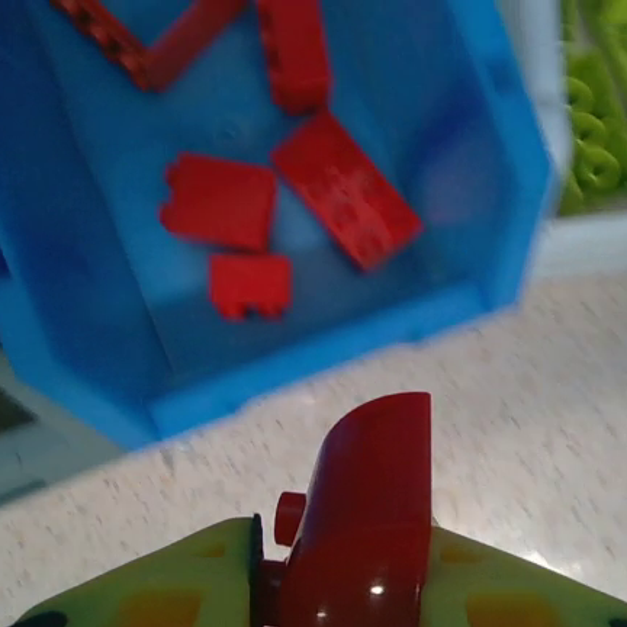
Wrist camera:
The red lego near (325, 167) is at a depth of 23 centimeters.
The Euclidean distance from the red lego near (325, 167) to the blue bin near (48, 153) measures 10 centimeters.
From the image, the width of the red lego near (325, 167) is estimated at 3 centimeters.
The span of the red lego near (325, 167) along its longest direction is 6 centimeters.
